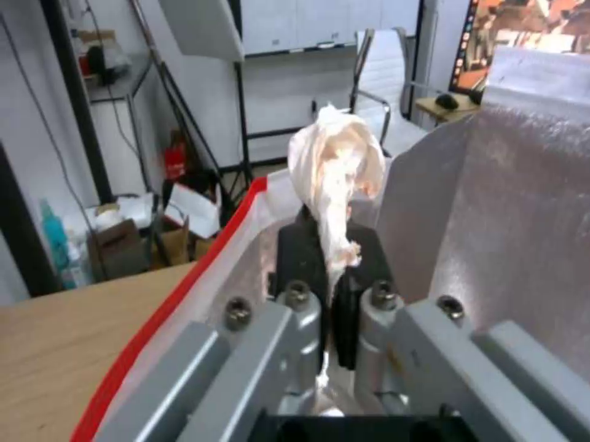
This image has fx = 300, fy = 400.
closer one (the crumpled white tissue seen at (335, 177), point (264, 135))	The crumpled white tissue seen at (335, 177).
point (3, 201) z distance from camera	604 mm.
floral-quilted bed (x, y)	No floral-quilted bed in this image.
